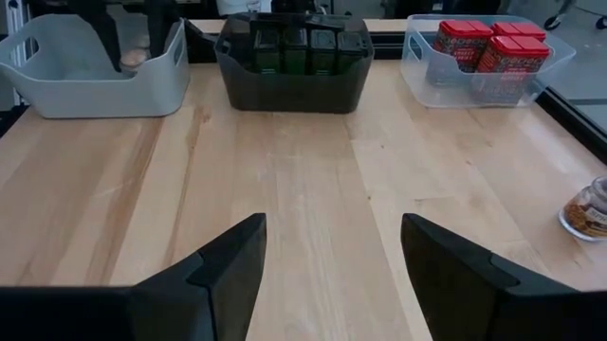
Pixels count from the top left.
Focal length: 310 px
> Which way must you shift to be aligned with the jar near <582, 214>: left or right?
right
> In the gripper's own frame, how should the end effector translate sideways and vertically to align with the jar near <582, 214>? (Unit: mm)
250 mm to the right and 81 mm down
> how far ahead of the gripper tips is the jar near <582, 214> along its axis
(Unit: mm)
156 mm
